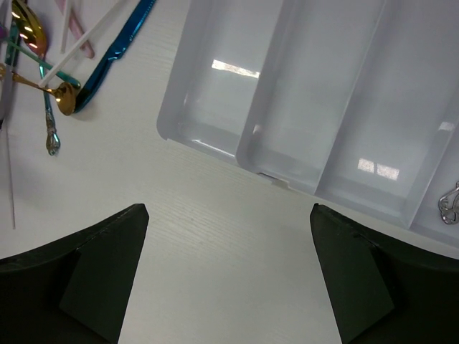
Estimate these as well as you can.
**Question:** Please find the distance between the blue knife seen at 131,28 and the gripper's fingertips. [cm]
**Answer:** 29.1 cm

**Question:** By how much should the gripper move forward to bring its tips level with the white tray seen at 328,97 (cm)?
**Answer:** 14.9 cm

**Question:** Could you tell me how far to the left or right the white tray seen at 328,97 is from the fingers (cm)?
**Answer:** right by 9.7 cm

